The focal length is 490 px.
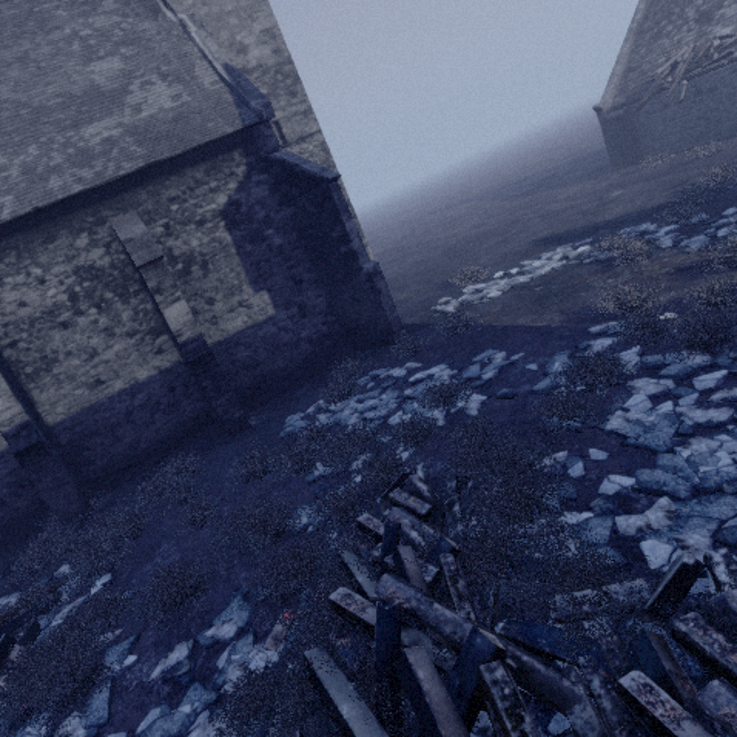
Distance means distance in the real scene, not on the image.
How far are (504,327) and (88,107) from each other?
12.0 meters

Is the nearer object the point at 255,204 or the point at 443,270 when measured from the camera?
the point at 255,204

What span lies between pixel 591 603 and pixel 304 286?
442 inches

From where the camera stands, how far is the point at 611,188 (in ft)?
72.6

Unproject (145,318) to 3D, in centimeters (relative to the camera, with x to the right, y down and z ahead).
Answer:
(-580, -130, 1225)

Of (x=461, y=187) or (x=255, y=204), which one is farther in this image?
(x=461, y=187)

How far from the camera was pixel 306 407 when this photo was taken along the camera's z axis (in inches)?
484

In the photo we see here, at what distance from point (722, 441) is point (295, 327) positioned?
1042 centimetres

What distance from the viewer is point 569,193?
2557 centimetres

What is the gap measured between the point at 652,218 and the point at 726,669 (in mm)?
14675

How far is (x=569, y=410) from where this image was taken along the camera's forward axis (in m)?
7.23

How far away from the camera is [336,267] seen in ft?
45.1

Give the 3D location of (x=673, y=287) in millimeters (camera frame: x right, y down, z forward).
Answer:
(5685, -1539, 9904)

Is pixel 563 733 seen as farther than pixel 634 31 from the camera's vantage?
No

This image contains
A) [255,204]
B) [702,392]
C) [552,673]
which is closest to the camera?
[552,673]

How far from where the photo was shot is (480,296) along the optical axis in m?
14.9

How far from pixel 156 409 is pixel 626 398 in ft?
35.0

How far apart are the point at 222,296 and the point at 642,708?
12017 mm

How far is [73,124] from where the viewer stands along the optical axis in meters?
11.9

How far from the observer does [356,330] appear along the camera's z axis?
570 inches

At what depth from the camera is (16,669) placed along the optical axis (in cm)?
632

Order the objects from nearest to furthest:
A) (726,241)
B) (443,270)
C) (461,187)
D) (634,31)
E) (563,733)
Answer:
(563,733)
(726,241)
(443,270)
(634,31)
(461,187)

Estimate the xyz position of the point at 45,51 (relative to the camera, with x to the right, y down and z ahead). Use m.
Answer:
(-8.77, -8.60, 12.47)
